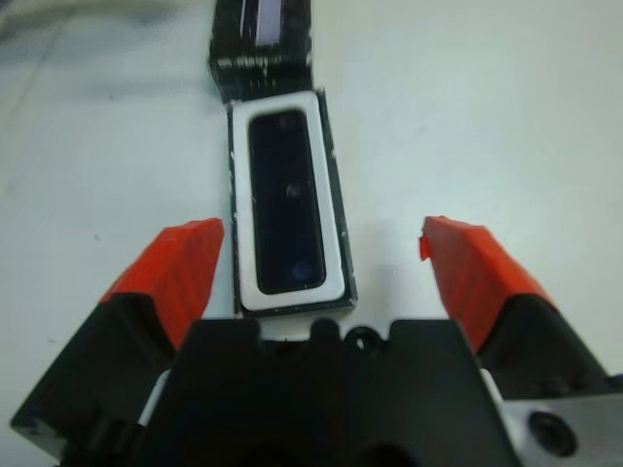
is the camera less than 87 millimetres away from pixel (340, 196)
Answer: Nope.
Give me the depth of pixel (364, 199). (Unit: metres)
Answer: 0.148 metres.
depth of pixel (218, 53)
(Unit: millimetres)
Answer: 146 millimetres.
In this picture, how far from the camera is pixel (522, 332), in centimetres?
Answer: 6.8 centimetres.
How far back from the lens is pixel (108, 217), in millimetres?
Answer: 152 millimetres.
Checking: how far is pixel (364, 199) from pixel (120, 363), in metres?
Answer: 0.119 metres.
